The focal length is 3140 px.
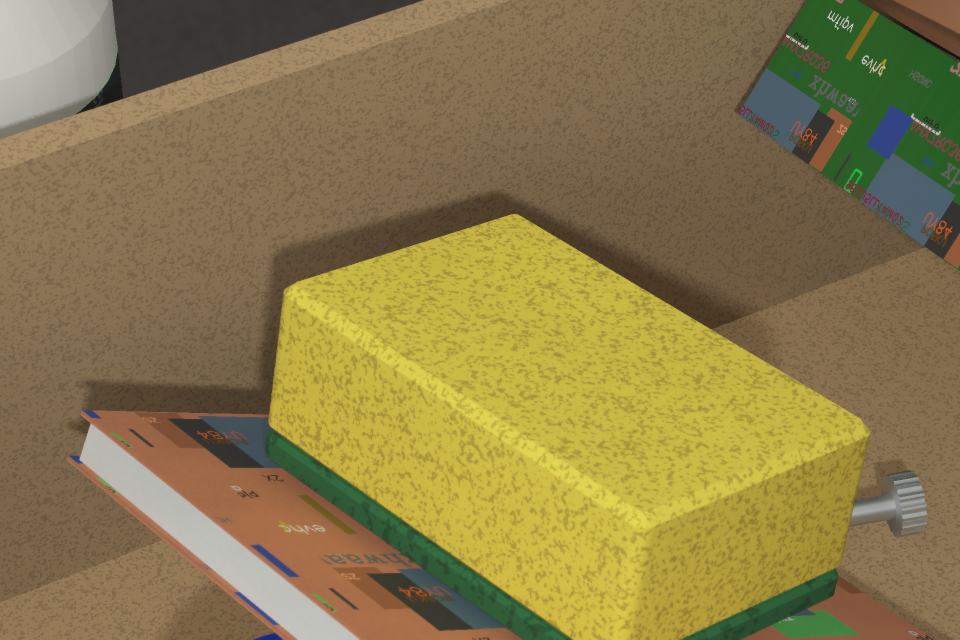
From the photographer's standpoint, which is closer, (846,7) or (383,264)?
(383,264)

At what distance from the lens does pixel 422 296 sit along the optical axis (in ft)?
1.975

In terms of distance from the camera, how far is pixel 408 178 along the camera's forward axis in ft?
2.216

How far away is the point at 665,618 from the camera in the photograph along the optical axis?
22.06 inches

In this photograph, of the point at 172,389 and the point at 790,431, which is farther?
the point at 172,389

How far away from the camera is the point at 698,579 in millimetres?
562

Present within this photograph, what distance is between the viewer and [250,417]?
2.106 feet

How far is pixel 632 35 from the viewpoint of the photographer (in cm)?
68.3

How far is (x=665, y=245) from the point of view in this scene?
0.730 meters

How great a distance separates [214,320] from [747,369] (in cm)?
13.3

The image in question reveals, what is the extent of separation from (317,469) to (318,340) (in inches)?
1.08

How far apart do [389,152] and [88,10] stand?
0.070m

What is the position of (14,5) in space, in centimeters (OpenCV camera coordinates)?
(-9.6, -6.5, 64.7)

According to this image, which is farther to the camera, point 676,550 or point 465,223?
point 465,223

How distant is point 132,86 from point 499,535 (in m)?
0.300

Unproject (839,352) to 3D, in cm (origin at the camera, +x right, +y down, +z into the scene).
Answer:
(8.6, 0.8, 75.0)

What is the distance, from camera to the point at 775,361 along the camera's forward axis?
748 mm
